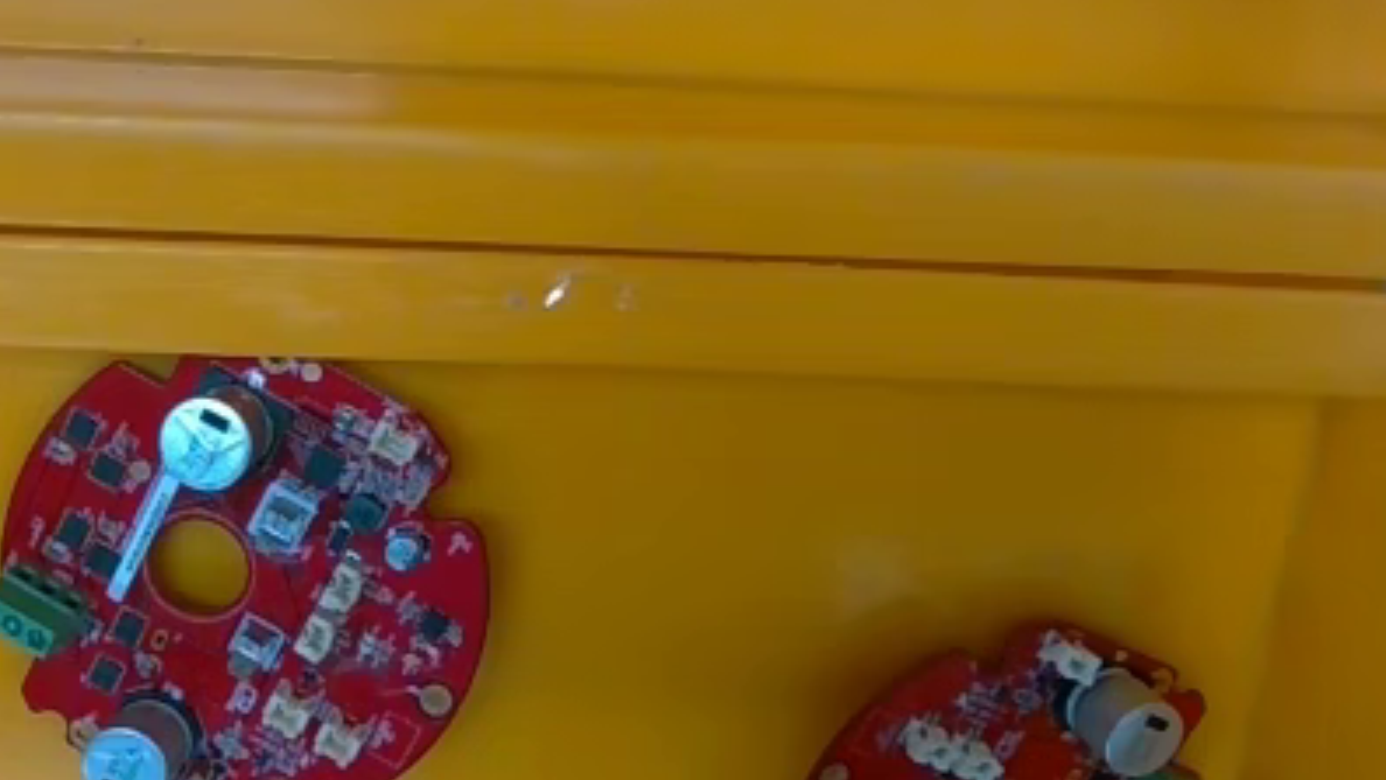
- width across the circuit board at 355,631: 9.1 cm
